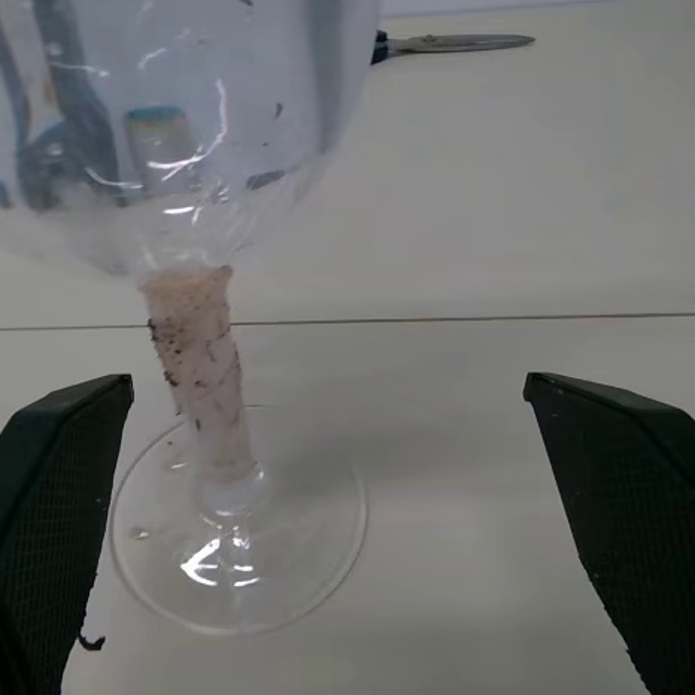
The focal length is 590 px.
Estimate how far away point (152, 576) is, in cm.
15.6
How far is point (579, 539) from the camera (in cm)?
8.7
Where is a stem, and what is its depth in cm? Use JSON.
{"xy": [199, 370], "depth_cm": 10.9}
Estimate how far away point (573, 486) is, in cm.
8.8
